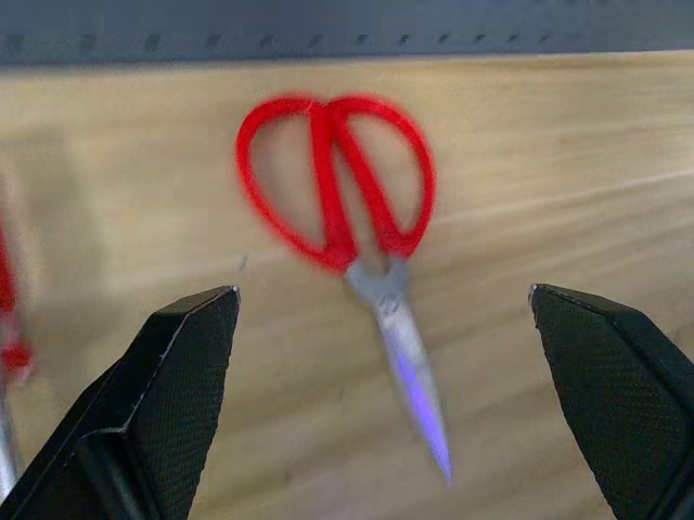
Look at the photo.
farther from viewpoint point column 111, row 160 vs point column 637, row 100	Point column 637, row 100.
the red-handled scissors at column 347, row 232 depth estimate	0.180 meters.
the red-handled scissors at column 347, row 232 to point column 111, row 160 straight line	0.102 meters.
